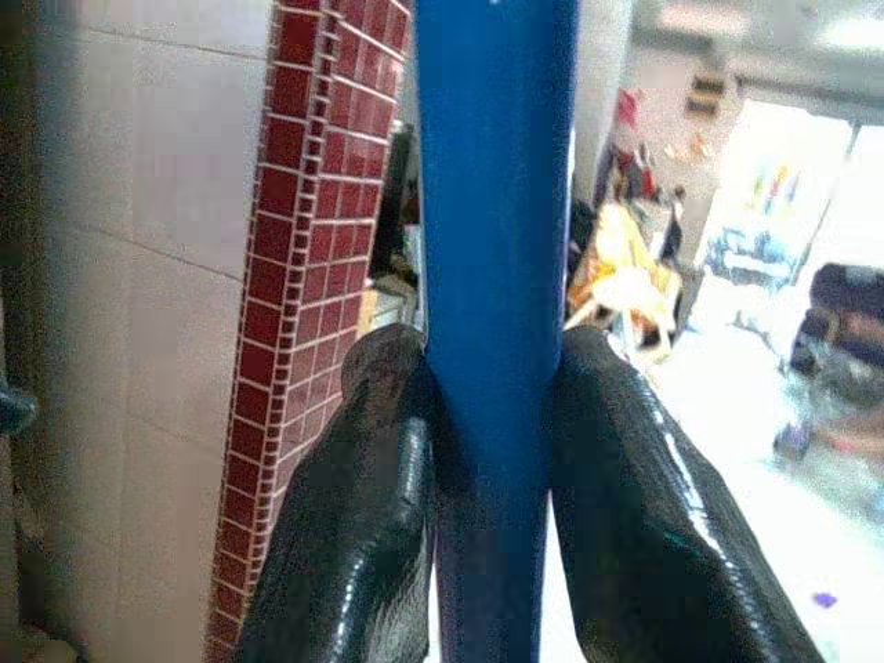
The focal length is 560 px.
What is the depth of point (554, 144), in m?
0.07
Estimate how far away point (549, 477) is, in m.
0.09
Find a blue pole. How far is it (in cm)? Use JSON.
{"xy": [495, 58], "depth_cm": 6.4}
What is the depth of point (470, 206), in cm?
7.0
